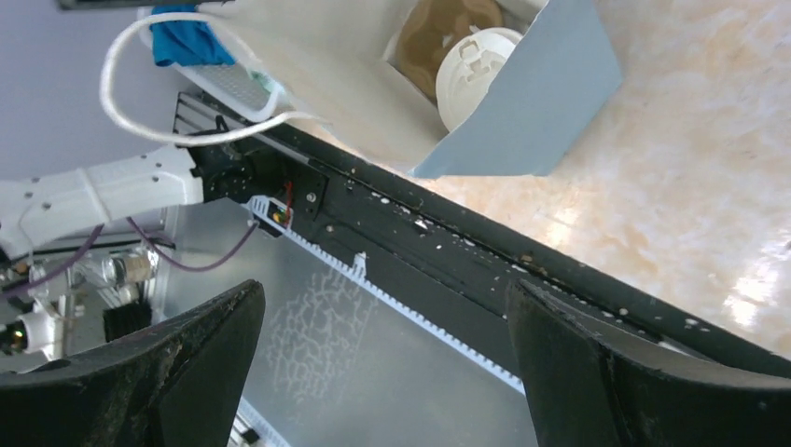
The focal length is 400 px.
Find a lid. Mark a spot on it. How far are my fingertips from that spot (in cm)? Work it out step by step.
Where the fingertips would meet: pixel (385, 281), depth ≈ 14.9 cm
Lid: pixel (471, 65), depth ≈ 30.9 cm
Ahead = object depth − fingertip depth = 30.9 − 14.9 = 16.0 cm
Right of the fingertips ≈ 6.2 cm
Down from the fingertips ≈ -14.4 cm
Straight-line distance = √(ahead² + right² + down²) = √(16.0² + 6.2² + (-14.4)²) = 22.4 cm
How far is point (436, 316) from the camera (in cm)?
49.6
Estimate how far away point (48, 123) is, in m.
0.620
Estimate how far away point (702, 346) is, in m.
0.360
